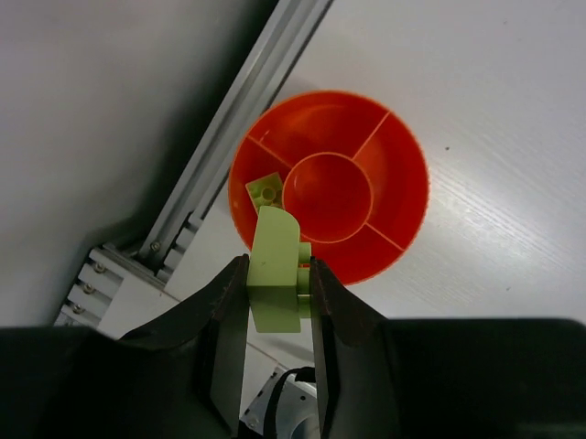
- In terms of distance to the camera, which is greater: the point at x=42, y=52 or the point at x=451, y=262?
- The point at x=451, y=262.
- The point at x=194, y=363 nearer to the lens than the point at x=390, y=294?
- Yes.
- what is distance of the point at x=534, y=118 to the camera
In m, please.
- 0.330 m.
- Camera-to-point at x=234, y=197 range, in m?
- 0.283 m.
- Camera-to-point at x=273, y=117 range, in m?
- 0.281 m.
